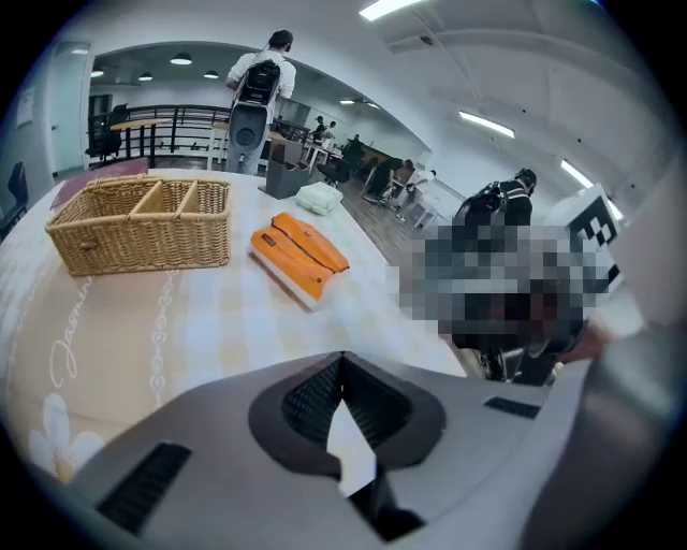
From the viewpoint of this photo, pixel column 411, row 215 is 4.2 m away.
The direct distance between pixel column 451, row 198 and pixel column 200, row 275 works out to 5.0 m.
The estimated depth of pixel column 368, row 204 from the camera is 3.7 m.
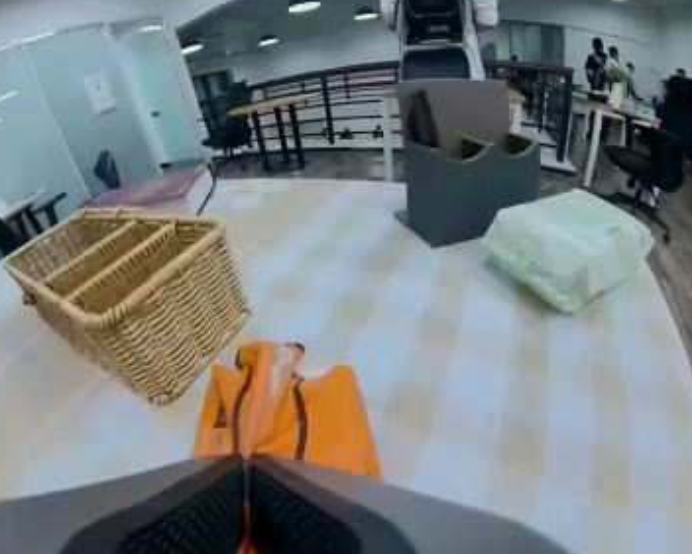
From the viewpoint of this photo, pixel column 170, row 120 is 3.2 m away.
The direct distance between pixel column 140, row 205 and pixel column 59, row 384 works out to 0.3 m.
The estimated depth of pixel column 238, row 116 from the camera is 3.0 m.
